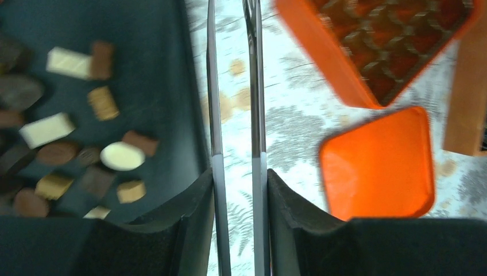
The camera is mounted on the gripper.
(1) If the image were rotated a full 360 degrees, which side would the orange compartment box at pixel 373,40 be on, left or right?
Solution: right
(2) Suppose a toy car drives from the black tray at pixel 151,83 straight to the photo's right side. Does it have to cross the middle of the photo?
Solution: yes
(3) Swinging the camera right or left would put the orange lid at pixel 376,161 closer to the centre of view. Which is it?
Solution: right
